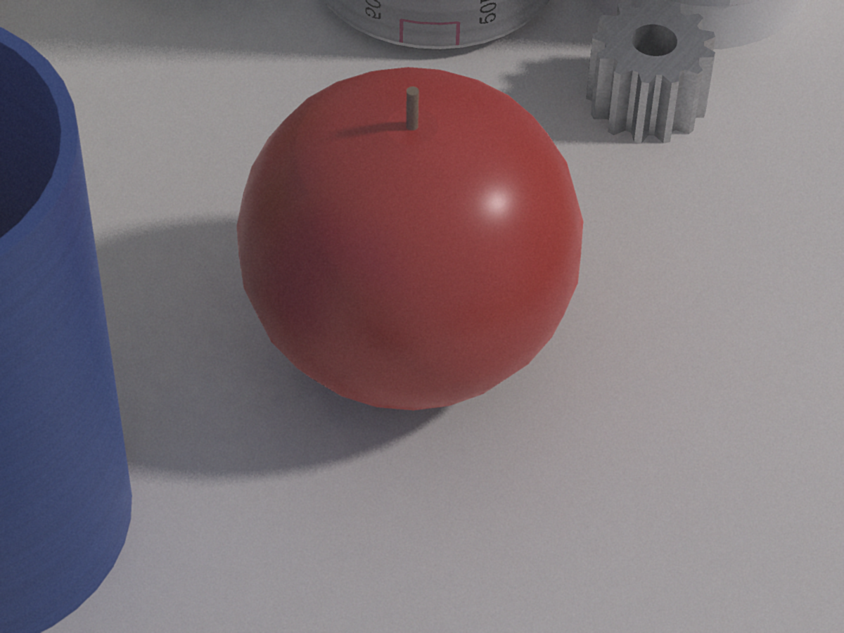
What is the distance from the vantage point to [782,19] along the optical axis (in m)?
0.578

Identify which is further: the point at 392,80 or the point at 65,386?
the point at 392,80

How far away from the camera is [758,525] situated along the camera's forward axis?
48.2 cm

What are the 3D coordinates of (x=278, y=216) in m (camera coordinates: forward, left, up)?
(0.462, 0.030, 0.021)

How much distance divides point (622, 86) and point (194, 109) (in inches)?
4.21

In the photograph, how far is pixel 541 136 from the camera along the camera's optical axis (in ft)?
1.559

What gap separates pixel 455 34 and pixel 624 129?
50 mm

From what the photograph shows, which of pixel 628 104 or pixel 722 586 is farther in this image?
pixel 628 104

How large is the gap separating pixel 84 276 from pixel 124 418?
0.093 m

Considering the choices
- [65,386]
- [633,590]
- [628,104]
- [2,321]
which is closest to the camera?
[2,321]

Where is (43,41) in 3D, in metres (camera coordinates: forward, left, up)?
(0.575, 0.097, 0.071)

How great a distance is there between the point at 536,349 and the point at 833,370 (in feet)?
0.249

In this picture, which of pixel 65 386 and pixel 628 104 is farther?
pixel 628 104

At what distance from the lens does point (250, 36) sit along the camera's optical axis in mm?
577

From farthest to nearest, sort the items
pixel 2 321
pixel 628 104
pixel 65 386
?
pixel 628 104 > pixel 65 386 > pixel 2 321

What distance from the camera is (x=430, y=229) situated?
0.451 meters

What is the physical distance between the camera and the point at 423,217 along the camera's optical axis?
1.480ft

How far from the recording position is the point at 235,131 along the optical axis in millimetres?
555

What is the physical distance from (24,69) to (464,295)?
0.101 m

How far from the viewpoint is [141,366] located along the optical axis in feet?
1.665

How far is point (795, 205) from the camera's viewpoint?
0.542 metres

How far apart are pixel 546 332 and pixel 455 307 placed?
30 mm

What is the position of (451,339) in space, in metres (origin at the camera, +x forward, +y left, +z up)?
(0.458, -0.006, -0.005)
